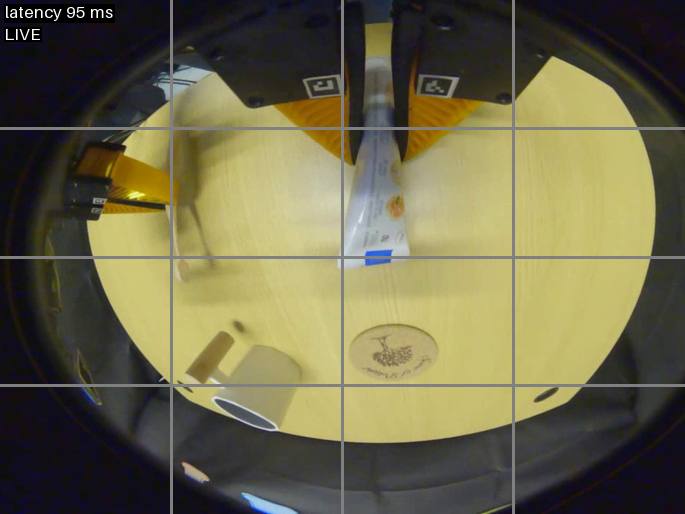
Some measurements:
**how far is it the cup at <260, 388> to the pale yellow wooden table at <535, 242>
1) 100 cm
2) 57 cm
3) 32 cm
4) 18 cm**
3) 32 cm

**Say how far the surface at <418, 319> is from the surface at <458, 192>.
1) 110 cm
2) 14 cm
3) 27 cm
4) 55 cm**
2) 14 cm

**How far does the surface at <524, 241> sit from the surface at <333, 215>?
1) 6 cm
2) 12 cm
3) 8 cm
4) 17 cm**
4) 17 cm

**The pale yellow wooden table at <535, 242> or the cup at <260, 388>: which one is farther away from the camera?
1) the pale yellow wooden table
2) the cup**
2) the cup

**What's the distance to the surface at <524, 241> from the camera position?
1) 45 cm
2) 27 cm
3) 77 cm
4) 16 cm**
4) 16 cm

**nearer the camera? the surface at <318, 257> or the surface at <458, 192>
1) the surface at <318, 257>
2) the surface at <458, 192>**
2) the surface at <458, 192>

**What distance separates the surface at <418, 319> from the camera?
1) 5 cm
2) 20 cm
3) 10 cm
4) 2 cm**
2) 20 cm

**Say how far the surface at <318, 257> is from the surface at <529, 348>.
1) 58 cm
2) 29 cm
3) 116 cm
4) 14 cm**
2) 29 cm

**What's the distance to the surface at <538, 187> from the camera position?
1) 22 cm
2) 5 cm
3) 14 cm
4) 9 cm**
3) 14 cm

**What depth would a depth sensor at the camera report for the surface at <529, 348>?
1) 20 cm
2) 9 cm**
1) 20 cm

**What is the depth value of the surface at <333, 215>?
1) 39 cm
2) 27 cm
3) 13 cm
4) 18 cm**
4) 18 cm

